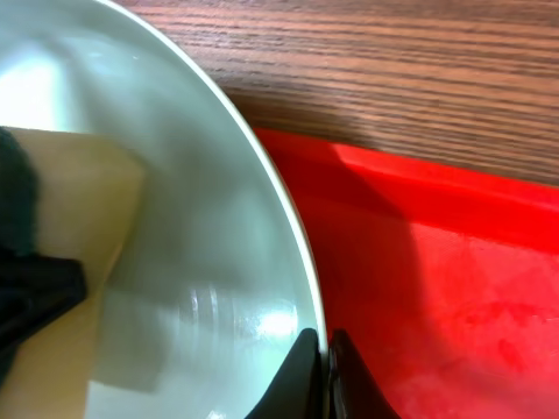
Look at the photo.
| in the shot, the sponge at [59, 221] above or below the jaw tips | Above. |
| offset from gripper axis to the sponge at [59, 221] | 7.4 centimetres left; 2.4 centimetres up. |
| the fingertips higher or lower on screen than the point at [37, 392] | Higher. |
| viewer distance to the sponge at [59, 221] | 10.5 centimetres. |
